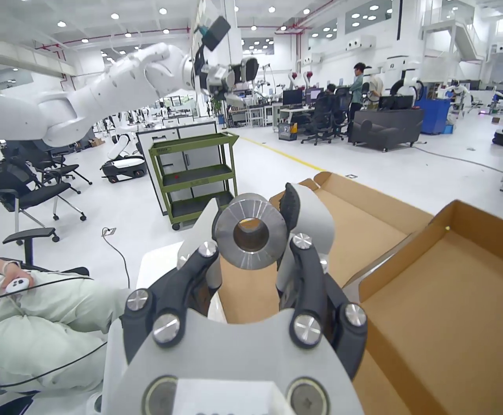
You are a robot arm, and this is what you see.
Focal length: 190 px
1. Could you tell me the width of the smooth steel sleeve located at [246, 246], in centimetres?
To grasp the smooth steel sleeve located at [246, 246], the gripper must open about 4.1 cm.
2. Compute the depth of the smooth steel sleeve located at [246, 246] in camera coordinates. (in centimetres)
The z-distance from the camera to the smooth steel sleeve located at [246, 246] is 10.8 cm.
